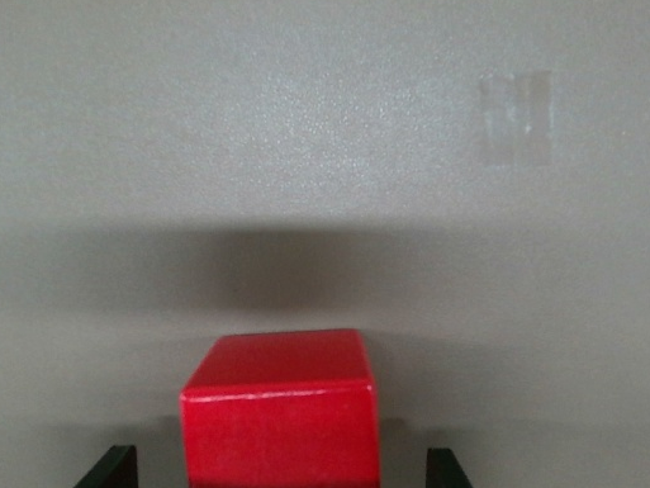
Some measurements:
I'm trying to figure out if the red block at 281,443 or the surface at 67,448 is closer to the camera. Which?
red block at 281,443
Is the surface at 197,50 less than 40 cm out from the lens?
yes
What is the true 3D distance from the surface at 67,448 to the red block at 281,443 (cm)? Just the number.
9.7
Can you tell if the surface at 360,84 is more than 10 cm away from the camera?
yes
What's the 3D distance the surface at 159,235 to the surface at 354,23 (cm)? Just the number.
9.2
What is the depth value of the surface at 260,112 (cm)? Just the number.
15.9
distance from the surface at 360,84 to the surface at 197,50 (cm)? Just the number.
5.3
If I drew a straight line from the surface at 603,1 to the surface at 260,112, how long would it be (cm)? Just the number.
11.2
